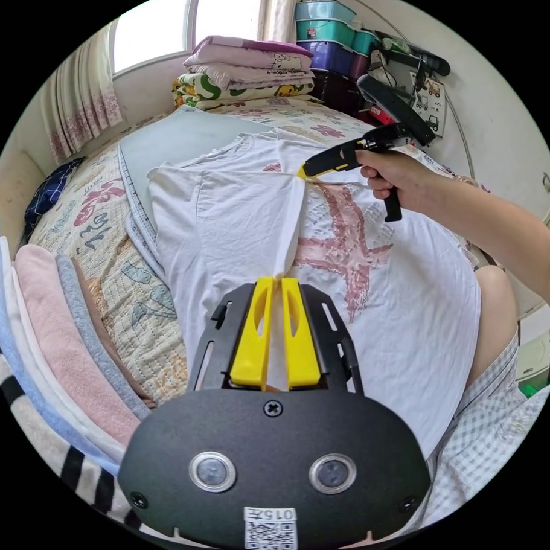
Quick one: depth of pixel (172, 349), in millimeters? Return JSON. -> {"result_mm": 204}
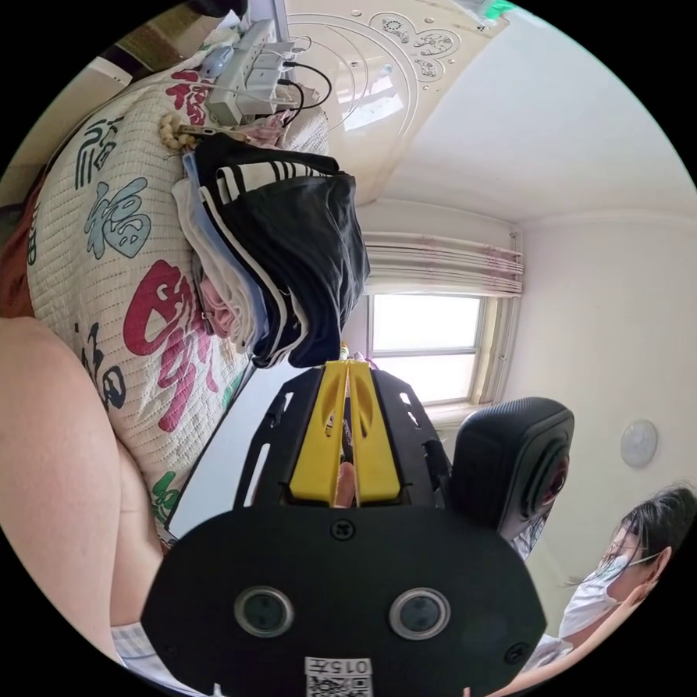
Quick one: depth of pixel (256, 404), in millimeters? Return JSON. -> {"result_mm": 655}
